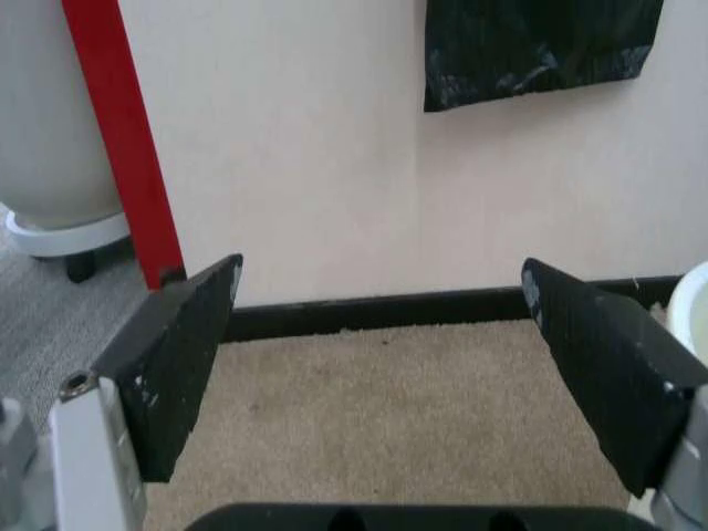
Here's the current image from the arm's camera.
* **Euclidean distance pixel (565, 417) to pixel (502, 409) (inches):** 3.4
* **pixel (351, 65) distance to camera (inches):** 19.1
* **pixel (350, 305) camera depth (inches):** 24.9
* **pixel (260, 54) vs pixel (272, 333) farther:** pixel (272, 333)
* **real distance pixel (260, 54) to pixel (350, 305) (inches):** 12.9
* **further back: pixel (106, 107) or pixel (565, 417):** pixel (106, 107)
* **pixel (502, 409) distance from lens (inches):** 20.6
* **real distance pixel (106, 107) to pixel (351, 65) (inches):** 18.1
